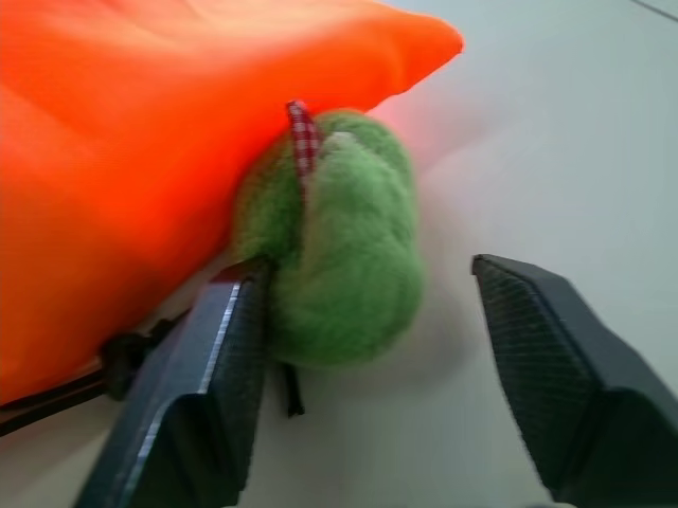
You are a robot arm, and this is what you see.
1. Tell me the distance between the camera and the green fuzzy ball located at (339, 255).
Somewhere near 8.0 centimetres.
2. Which of these is closer to the viewer: pixel (395, 384) or pixel (584, 320)?
Pixel (584, 320) is closest.
3. Is pixel (64, 333) more remote from the camera than pixel (160, 35)?
no
4. Between pixel (612, 358) and pixel (318, 356), what's closest to the camera?
Closer: pixel (612, 358)
5. How far into the scene is pixel (521, 328), counting from the camera?
Approximately 7.7 centimetres.
6. What is the distance between the green fuzzy ball located at (339, 255) and pixel (584, 320), measured point to point?
4.3 centimetres or so.
